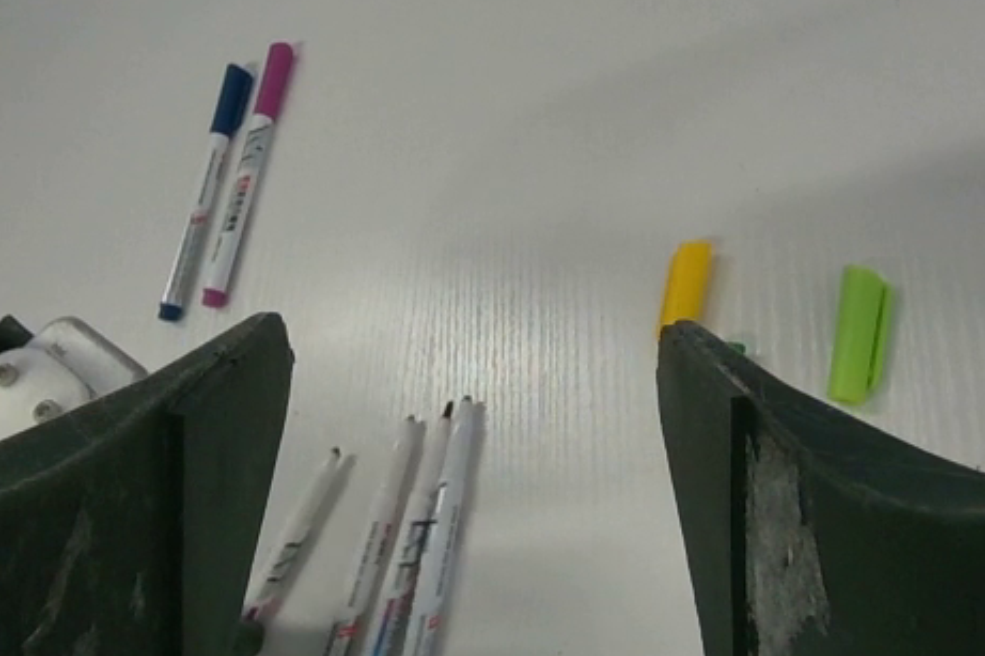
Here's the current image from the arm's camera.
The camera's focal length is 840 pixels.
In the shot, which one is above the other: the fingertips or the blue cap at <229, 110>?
In the shot, the blue cap at <229, 110> is above the fingertips.

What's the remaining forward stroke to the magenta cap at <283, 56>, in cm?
Roughly 26.4 centimetres.

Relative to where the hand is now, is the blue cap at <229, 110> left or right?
Easy: left.

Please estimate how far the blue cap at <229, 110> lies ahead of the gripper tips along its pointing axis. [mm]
About 247 millimetres, forward only.

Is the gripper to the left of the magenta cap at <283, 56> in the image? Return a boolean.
false

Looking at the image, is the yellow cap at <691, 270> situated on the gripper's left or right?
Right!

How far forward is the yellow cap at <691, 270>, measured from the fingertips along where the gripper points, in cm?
Something like 9.1 centimetres.

